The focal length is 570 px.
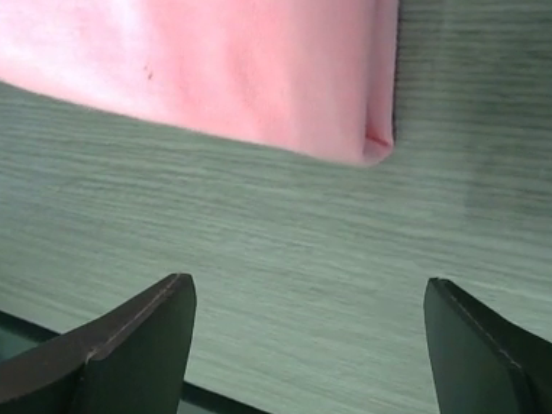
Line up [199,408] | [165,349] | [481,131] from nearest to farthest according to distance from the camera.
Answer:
[165,349] < [481,131] < [199,408]

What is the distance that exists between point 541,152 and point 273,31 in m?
0.074

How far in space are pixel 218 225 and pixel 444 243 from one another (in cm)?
9.0

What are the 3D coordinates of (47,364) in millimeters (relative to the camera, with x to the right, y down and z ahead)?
(-34, 23, 86)

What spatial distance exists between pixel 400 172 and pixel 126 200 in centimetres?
12.8

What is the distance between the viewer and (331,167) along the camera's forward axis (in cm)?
17.8

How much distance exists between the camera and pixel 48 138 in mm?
250

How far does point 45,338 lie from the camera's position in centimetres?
38.2

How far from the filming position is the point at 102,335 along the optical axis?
0.099 meters

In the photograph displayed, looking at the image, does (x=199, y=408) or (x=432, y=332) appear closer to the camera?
(x=432, y=332)

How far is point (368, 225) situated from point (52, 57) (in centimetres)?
11.0

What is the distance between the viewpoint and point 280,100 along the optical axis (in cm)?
14.9

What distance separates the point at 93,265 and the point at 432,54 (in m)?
0.211

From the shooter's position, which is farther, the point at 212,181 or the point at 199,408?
the point at 199,408

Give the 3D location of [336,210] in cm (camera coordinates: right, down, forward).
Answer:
(2.0, 0.1, 18.6)

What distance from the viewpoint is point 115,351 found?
9.2cm

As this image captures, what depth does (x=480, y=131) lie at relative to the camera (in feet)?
0.476

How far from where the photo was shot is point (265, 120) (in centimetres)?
15.5

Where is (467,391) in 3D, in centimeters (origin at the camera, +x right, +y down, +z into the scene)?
(3.5, 3.4, 10.1)

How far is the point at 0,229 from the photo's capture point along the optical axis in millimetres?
325

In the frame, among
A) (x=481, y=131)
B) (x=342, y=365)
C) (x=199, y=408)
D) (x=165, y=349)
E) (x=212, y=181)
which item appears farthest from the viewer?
(x=199, y=408)

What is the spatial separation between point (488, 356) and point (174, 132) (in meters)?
0.147

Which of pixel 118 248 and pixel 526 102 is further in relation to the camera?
pixel 118 248
